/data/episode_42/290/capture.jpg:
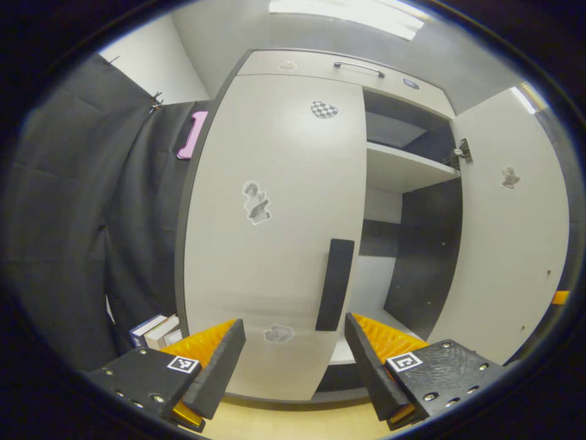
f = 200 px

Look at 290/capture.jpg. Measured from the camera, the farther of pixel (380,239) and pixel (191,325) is pixel (380,239).
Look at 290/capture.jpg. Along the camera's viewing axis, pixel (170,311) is 0.692m out.
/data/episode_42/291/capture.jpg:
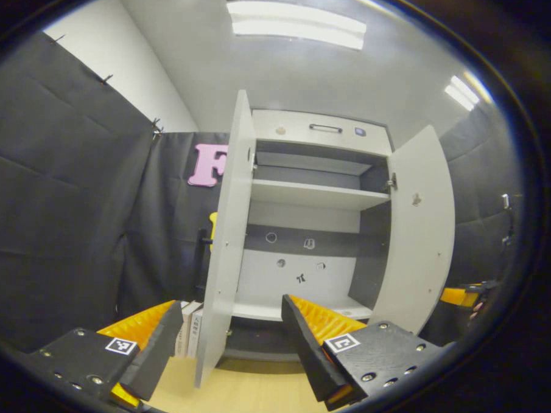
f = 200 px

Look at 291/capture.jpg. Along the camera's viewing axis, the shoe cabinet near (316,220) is 0.563m out.
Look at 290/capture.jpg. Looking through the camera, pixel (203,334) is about 0.105m away.
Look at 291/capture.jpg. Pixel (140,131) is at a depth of 0.904m.
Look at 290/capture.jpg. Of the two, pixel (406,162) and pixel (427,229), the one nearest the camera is pixel (406,162).
